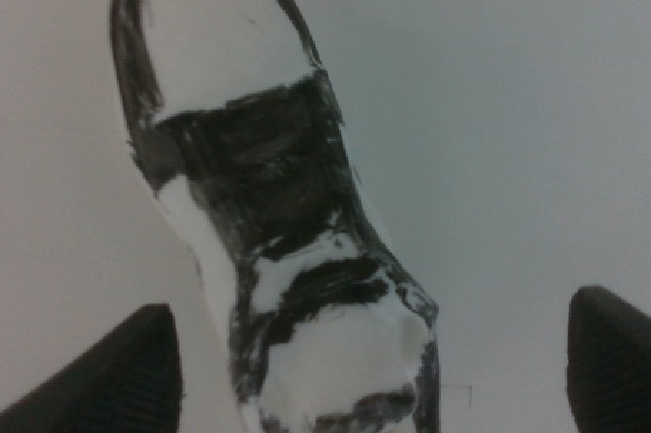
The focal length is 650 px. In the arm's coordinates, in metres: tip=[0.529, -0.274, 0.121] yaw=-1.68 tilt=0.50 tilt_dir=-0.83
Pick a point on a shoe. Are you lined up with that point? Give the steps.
Shoe: at (262, 205)
Where the gripper would land: (365, 320)
Gap right in the picture: about -0.018 m
Gap up in the picture: about 0.024 m
Picture right, in the arm's axes = (cos(yaw), sin(yaw)) = (cos(-1.68), sin(-1.68)) = (-0.109, -0.994)
Picture up, in the arm's axes = (-sin(yaw), cos(yaw)) = (0.994, -0.109)
Move = gap right * picture right + gap up * picture up = -0.018 * (-0.109, -0.994) + 0.024 * (0.994, -0.109) = (0.026, 0.015) m
New position = tip + move = (0.529, -0.274) + (0.026, 0.015) = (0.555, -0.259) m
Length of the move = sqrt(0.026^2 + 0.015^2) = 0.030 m
Lined up (within 0.02 m)? 0.030 >= 0.02, so no
